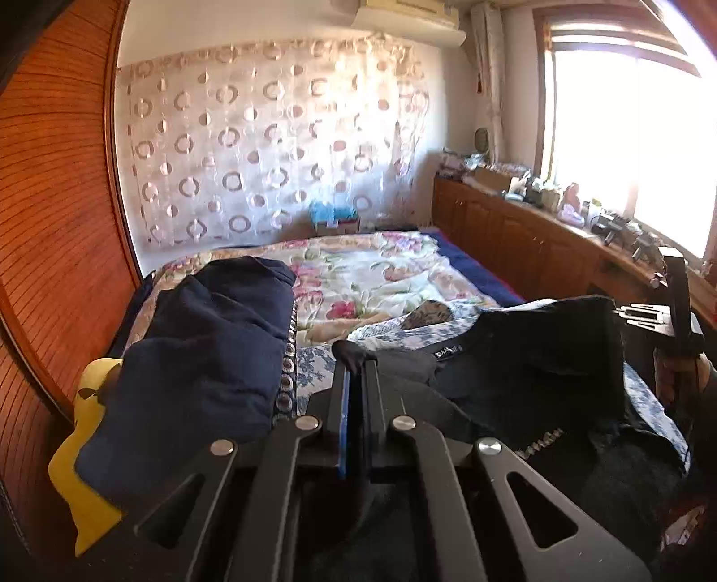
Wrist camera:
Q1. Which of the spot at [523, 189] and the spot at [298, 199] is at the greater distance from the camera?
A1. The spot at [298, 199].

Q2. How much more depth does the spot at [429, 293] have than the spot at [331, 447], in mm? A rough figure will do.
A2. Roughly 904 millimetres.

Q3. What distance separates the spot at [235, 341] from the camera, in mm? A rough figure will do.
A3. Roughly 201 millimetres.

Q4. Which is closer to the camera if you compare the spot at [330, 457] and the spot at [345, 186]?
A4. The spot at [330, 457].

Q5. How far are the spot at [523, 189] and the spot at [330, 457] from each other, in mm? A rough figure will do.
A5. Roughly 1978 millimetres.

